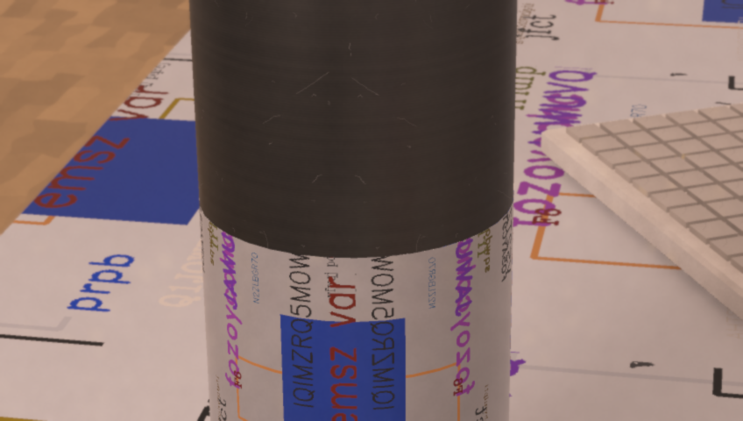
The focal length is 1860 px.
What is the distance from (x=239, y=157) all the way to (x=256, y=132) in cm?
1.0

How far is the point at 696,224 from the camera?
840 mm

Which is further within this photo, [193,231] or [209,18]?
[193,231]

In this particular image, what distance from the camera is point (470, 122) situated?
0.478 meters

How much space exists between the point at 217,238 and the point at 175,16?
114.09 inches

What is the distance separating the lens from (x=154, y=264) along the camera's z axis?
0.847 meters

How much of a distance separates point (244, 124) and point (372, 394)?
0.081 meters

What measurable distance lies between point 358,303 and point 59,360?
1.003ft

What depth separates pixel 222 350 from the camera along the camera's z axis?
51.4cm

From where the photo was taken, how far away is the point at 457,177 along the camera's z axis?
48.1 cm

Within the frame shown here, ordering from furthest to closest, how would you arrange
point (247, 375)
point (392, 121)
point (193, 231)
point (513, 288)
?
point (193, 231) → point (513, 288) → point (247, 375) → point (392, 121)

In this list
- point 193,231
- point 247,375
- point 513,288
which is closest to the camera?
point 247,375

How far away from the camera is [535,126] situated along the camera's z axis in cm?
100.4

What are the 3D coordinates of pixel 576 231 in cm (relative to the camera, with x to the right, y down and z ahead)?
(9.6, 1.0, 87.5)

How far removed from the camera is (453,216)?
1.590ft

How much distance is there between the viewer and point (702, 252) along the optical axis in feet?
2.688

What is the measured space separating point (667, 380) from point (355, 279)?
290mm

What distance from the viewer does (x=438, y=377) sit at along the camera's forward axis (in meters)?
0.500

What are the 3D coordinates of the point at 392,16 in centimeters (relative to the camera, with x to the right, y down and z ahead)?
(0.5, -4.8, 45.6)

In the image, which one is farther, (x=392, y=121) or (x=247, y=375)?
(x=247, y=375)

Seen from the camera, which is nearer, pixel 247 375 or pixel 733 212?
pixel 247 375

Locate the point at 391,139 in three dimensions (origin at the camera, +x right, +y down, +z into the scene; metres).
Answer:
(0.005, -0.018, 0.468)

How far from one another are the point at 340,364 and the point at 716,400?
27.5cm
